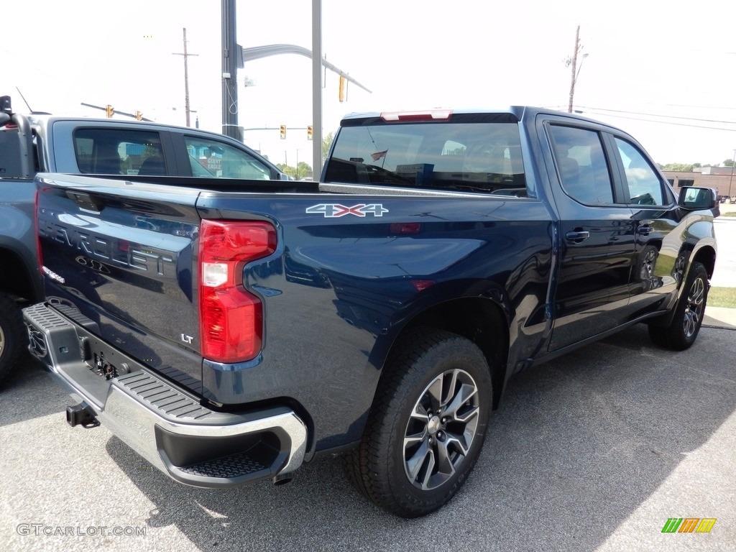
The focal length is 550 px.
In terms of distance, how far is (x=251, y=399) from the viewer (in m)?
1.85

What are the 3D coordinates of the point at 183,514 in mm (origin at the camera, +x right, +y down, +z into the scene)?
(-855, 1108, 2535)

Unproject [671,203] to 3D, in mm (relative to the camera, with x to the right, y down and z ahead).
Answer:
(2454, -584, 4418)

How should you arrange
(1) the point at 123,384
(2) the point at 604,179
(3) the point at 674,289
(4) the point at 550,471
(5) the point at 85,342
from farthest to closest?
1. (3) the point at 674,289
2. (2) the point at 604,179
3. (4) the point at 550,471
4. (5) the point at 85,342
5. (1) the point at 123,384

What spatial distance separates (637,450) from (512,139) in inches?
78.8

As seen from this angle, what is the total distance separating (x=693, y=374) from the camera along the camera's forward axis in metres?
4.60

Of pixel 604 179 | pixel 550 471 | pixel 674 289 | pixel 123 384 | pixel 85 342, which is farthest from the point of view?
pixel 674 289

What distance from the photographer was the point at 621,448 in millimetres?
3301

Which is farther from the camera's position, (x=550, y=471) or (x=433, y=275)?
(x=550, y=471)

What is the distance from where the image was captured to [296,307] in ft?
6.17

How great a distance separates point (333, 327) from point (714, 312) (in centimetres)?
660

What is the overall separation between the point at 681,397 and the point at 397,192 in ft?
8.79

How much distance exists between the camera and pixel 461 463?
2703 millimetres

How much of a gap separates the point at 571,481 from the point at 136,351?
2.29 meters

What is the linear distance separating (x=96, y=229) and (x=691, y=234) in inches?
179

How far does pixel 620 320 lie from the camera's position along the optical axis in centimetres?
400

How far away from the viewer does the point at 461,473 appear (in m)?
2.70

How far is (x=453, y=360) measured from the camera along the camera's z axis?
2492mm

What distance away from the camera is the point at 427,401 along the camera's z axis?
2510 mm

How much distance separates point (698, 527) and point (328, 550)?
1770mm

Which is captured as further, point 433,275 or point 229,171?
point 229,171

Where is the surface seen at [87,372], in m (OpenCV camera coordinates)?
(-1.29, 0.45, 2.52)

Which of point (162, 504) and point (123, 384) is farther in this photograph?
point (162, 504)
